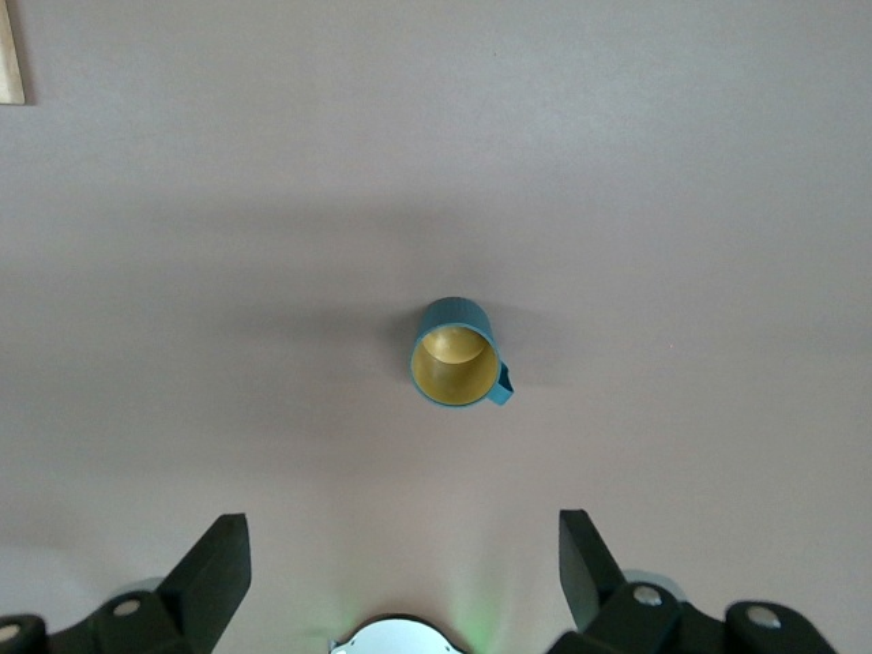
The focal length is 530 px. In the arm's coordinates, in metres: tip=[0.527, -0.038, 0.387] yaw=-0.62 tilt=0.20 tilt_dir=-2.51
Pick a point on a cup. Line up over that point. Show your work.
Cup: at (454, 357)
Spot straight below the gripper: (448, 270)
Error right in the image ≈ 0.006 m
Error up in the image ≈ -0.091 m
Image right, in the arm's axes = (cos(yaw), sin(yaw)) = (cos(-0.62), sin(-0.62)) = (0.814, -0.581)
Image up, in the arm's axes = (-sin(yaw), cos(yaw)) = (0.581, 0.814)
Move = error right * image right + error up * image up = 0.006 * (0.814, -0.581) + (-0.091) * (0.581, 0.814) = (-0.048, -0.078) m
Target = tip + move = (0.527, -0.038) + (-0.048, -0.078) = (0.479, -0.116) m
Distance to move = sqrt((-0.048)^2 + (-0.078)^2) = 0.092 m
Lined up before the move (within 0.02 m)? 0.092 >= 0.02, so no
